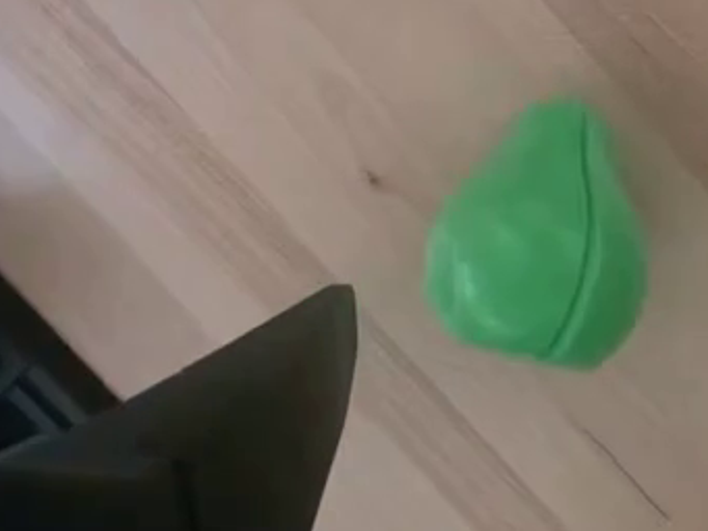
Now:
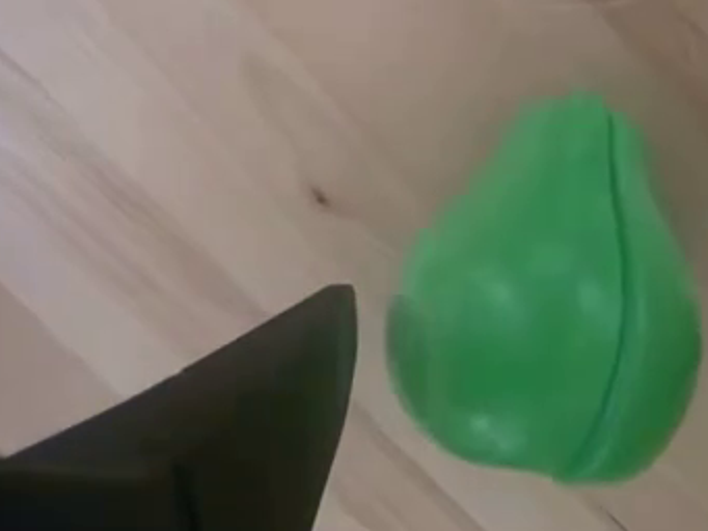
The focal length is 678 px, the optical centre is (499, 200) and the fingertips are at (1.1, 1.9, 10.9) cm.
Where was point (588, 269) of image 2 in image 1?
[564, 220]
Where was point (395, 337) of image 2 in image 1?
[426, 262]
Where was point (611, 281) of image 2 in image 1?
[580, 227]
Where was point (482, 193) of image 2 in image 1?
[492, 166]
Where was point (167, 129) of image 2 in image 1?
[261, 127]
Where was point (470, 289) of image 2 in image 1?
[483, 236]
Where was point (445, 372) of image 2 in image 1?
[466, 287]
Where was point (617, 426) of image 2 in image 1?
[578, 326]
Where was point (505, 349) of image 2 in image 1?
[506, 274]
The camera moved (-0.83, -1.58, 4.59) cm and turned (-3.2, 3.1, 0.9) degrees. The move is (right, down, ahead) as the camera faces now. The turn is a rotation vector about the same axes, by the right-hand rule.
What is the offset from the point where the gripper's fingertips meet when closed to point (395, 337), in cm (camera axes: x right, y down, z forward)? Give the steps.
Same point in image 1: (426, 262)
Lens distortion: small
Corrected for the turn = (426, 262) rotated by (3.2, -3.1, -0.9) degrees = (390, 226)
Shift in y = 226 - 337 = -111 px
Pixels from centre = 226 - 200 = 26 px
Depth = (focal length × move down - pixels from centre × move ahead) / shift = (678 × (-1.58) - 26 × 4.59) / (-111) = (-1071.24 - 119.34) / (-111) = -1190.58 / (-111) = 10.7 cm
Right of the camera = (x - centre x) × depth / focal length = (395 - 499) × 10.7 / 678 = -1.6 cm
Down from the camera = (y - centre y) × depth / focal length = (337 - 200) × 10.7 / 678 = 2.2 cm
From the fingertips = (right, down, depth) - fingertips = (-1.6, 2.2, 10.7) - (1.1, 1.9, 10.9) = (-2.7, 0.3, -0.2) cm
Is that point where the fingertips would close? maybe
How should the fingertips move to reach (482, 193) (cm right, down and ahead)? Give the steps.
Same point in image 1: (492, 166)
Lens distortion: small
Corrected for the turn = (492, 166) rotated by (3.2, -3.1, -0.9) degrees = (454, 128)
Shift in y = 128 - 193 = -65 px
Pixels from centre = 128 - 200 = -72 px
Depth = (focal length × move down - pixels from centre × move ahead) / shift = (678 × (-1.58) - (-72) × 4.59) / (-65) = (-1071.24 - (-330.48)) / (-65) = -740.76 / (-65) = 11.4 cm
Right of the camera = (x - centre x) × depth / focal length = (482 - 499) × 11.4 / 678 = -0.3 cm
Down from the camera = (y - centre y) × depth / focal length = (193 - 200) × 11.4 / 678 = -0.1 cm
From the fingertips = (right, down, depth) - fingertips = (-0.3, -0.1, 11.4) - (1.1, 1.9, 10.9) = (-1.4, -2.0, 0.5) cm
Is that point where the fingertips would close? maybe
